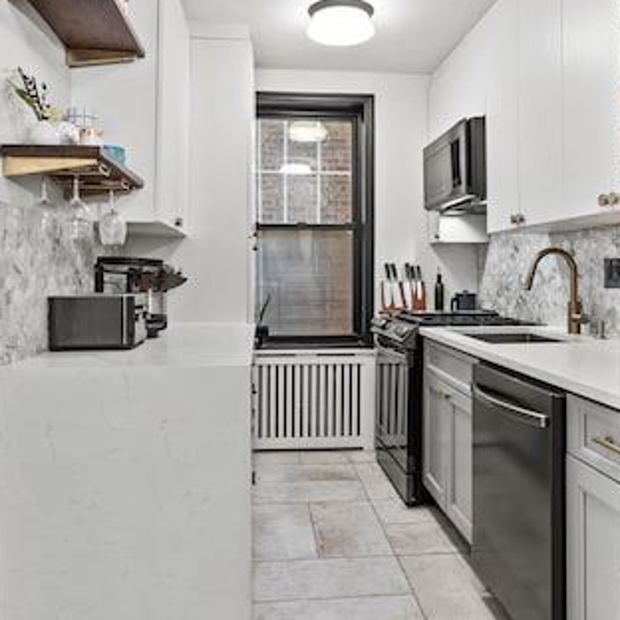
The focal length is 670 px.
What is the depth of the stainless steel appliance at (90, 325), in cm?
219.5
